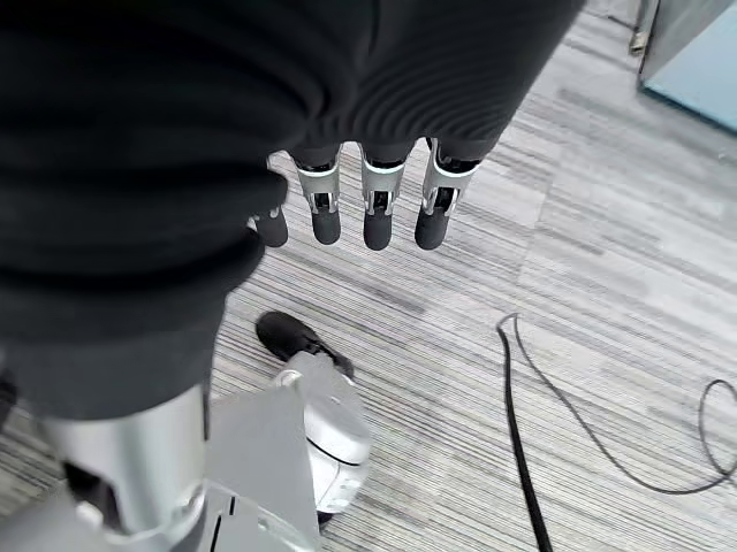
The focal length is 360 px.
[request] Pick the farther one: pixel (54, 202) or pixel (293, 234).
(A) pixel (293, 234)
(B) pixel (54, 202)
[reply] A
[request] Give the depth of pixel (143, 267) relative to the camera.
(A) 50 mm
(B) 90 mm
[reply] A
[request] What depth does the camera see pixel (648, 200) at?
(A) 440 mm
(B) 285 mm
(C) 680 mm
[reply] C
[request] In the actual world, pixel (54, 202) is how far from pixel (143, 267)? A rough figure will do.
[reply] 12 mm
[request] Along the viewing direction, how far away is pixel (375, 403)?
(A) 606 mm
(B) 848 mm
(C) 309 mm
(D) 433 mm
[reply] A
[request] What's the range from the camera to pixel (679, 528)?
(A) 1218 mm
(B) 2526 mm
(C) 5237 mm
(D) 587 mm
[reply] D
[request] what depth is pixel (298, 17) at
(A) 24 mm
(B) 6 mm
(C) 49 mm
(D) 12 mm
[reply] C
